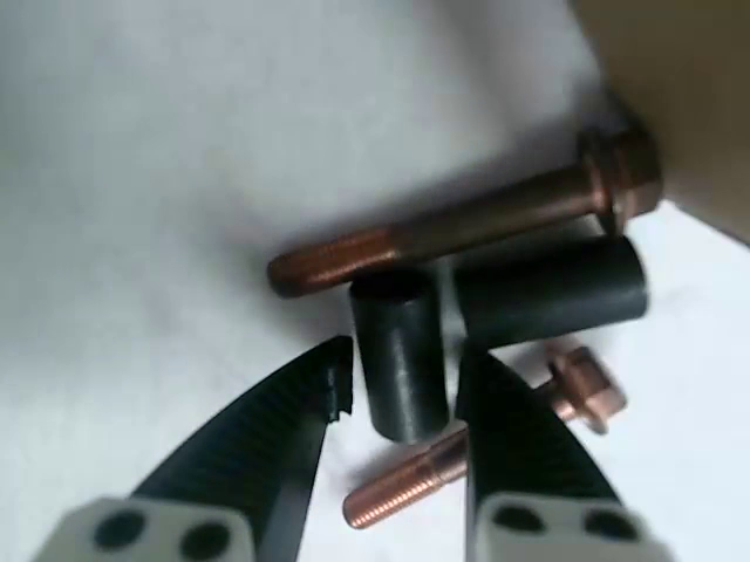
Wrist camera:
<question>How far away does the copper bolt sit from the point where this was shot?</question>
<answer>10.2cm</answer>
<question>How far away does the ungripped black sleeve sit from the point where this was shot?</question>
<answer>10.3cm</answer>
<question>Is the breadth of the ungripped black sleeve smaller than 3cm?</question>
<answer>yep</answer>
